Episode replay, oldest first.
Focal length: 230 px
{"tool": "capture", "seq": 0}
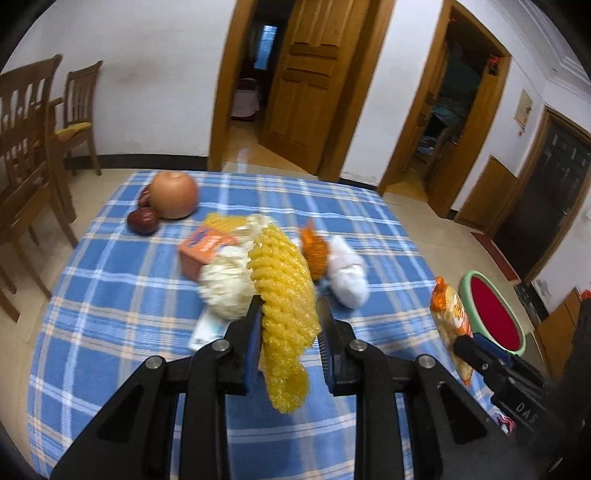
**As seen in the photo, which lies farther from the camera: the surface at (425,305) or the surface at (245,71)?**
surface at (245,71)

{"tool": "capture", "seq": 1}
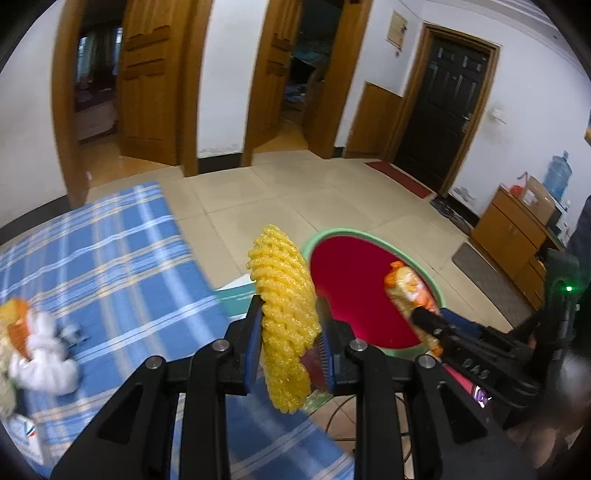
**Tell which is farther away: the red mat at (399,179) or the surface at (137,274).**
red mat at (399,179)

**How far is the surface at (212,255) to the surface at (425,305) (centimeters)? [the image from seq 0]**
28.2

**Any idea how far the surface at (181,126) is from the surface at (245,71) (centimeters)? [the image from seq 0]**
269.8

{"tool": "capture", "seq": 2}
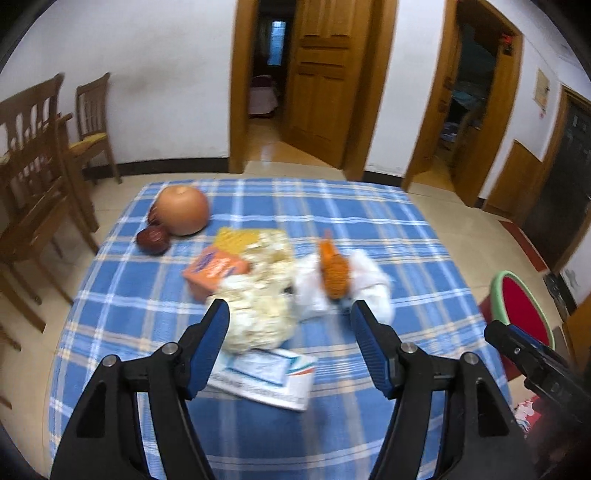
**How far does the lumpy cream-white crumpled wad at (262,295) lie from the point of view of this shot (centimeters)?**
16.2

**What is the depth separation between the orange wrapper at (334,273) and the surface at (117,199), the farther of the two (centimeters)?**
105.4

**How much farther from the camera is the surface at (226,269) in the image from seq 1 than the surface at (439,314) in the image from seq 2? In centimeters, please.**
69.7

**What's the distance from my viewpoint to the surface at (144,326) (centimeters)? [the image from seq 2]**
18.6

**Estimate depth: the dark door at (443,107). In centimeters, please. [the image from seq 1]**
180.9

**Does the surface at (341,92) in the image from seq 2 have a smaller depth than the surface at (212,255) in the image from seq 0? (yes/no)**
no

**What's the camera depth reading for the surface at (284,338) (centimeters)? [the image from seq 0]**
9.8

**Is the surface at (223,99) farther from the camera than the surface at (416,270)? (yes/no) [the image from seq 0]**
yes

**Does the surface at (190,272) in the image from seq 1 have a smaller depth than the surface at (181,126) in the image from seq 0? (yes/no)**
yes

